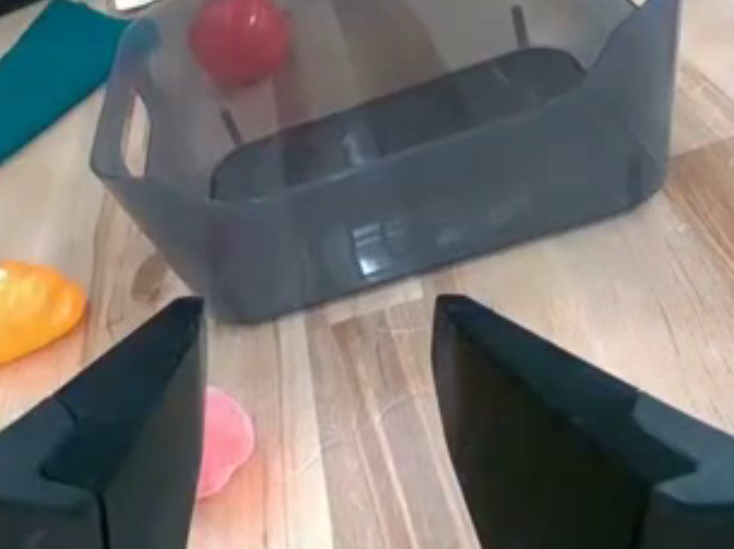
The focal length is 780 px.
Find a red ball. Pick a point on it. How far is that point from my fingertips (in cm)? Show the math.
Where the fingertips would meet: at (332, 328), depth ~ 10.9 cm
Red ball: at (237, 32), depth ~ 37.4 cm
Forward = object depth - fingertip depth = 37.4 - 10.9 = 26.5 cm
Right of the fingertips ~ -2.0 cm
Down from the fingertips ~ -9.6 cm
Straight-line distance = sqrt(forward**2 + right**2 + down**2) = sqrt(26.5**2 + (-2.0)**2 + (-9.6)**2) = 28.3 cm
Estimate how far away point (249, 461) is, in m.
0.25
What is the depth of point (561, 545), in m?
0.07
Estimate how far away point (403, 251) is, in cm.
28.0
